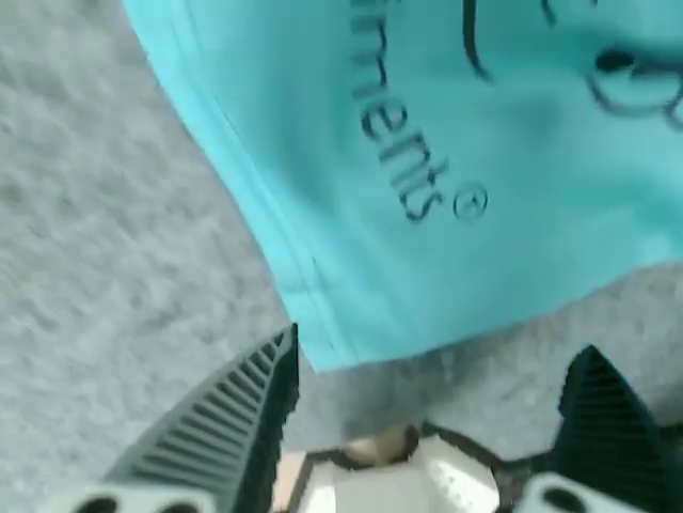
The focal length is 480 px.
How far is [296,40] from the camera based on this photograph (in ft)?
0.382

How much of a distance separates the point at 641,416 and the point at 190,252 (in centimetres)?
12.7

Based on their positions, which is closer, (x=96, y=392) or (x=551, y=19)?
(x=551, y=19)

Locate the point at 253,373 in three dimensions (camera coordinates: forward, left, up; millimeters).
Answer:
(108, 17, -27)

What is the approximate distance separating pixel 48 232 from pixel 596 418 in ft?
0.516

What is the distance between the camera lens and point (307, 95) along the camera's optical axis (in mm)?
126

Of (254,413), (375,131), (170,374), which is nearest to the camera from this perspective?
(254,413)

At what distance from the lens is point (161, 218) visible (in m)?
0.151

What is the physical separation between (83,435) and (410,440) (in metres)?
0.138

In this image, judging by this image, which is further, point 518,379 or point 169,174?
point 518,379

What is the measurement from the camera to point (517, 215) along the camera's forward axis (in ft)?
0.504

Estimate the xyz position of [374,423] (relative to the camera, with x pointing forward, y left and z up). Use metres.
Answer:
(0.210, -0.019, -0.073)

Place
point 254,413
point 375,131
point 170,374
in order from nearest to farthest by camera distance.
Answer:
point 254,413 < point 375,131 < point 170,374

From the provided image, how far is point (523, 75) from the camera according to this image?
0.421ft

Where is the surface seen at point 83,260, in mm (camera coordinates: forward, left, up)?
(160, 81, -2)

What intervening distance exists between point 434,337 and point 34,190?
139 millimetres

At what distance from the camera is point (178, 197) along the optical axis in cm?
14.7

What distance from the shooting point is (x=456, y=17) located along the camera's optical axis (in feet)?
0.384

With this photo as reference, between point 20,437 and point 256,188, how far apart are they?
154 mm

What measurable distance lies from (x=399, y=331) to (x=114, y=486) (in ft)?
0.378

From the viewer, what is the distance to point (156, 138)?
136 mm

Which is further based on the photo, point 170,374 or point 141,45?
point 170,374

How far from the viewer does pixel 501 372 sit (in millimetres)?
194
